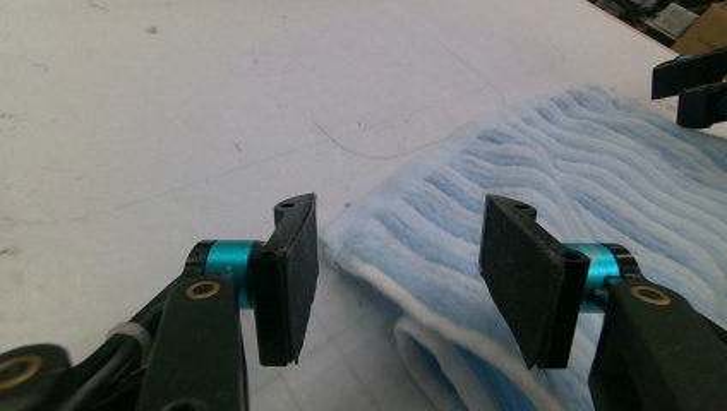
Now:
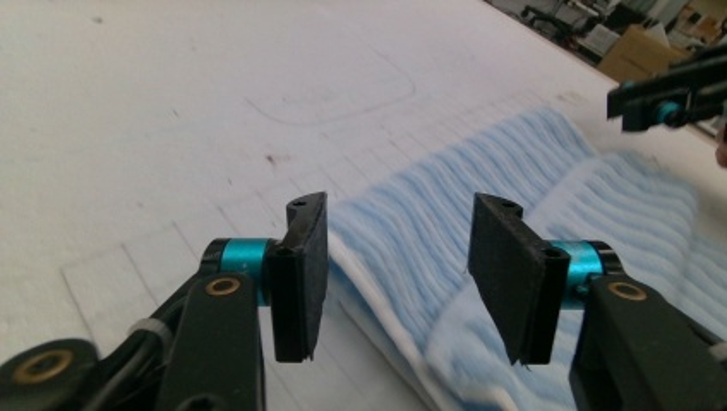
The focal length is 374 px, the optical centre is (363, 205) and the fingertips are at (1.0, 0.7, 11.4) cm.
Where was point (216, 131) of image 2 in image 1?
[285, 170]
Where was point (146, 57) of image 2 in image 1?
[204, 74]
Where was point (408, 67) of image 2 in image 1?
[494, 75]
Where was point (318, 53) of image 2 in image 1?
[393, 62]
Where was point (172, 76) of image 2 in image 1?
[233, 97]
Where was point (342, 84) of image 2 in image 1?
[422, 101]
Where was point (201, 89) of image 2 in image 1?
[266, 114]
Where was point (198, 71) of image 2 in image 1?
[261, 90]
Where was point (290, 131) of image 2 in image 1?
[369, 166]
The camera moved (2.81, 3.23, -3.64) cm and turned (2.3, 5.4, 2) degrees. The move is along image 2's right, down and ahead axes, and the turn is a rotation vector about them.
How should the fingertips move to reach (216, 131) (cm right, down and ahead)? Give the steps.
Same point in image 1: (285, 170)
Lens distortion: small
Corrected for the turn = (285, 170) rotated by (-2.3, -5.4, -2) degrees = (247, 188)
Disparity in y = 188 - 131 = 57 px
Pixels from centre = 188 - 205 = -17 px
Depth = (focal length · move down - pixels from centre · move ahead) / disparity = (374 · 3.23 - (-17) · (-3.64)) / 57 = (1208.02 - 61.88) / 57 = 1146.14 / 57 = 20.1 cm
Right of the camera = (x - centre x) · depth / focal length = (216 - 363) · 20.1 / 374 = -7.9 cm
Down from the camera = (y - centre y) · depth / focal length = (131 - 205) · 20.1 / 374 = -4.0 cm
From the fingertips = (right, down, depth) - fingertips = (-7.9, -4.0, 20.1) - (1.0, 0.7, 11.4) = (-8.9, -4.7, 8.7) cm
Between the fingers? no
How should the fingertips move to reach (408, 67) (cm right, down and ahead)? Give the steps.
Same point in image 1: (494, 75)
Lens distortion: small
Corrected for the turn = (494, 75) rotated by (-2.3, -5.4, -2) degrees = (450, 91)
Disparity in x = 450 - 408 = 42 px
Pixels from centre = 450 - 363 = 87 px
Depth = (focal length · move right - pixels from centre · move ahead) / disparity = (374 · 2.81 - 87 · (-3.64)) / 42 = (1050.94 - (-316.68)) / 42 = 1367.62 / 42 = 32.6 cm
Right of the camera = (x - centre x) · depth / focal length = (408 - 363) · 32.6 / 374 = 3.9 cm
Down from the camera = (y - centre y) · depth / focal length = (67 - 205) · 32.6 / 374 = -12.0 cm
From the fingertips = (right, down, depth) - fingertips = (3.9, -12.0, 32.6) - (1.0, 0.7, 11.4) = (2.9, -12.7, 21.2) cm
Between the fingers? no
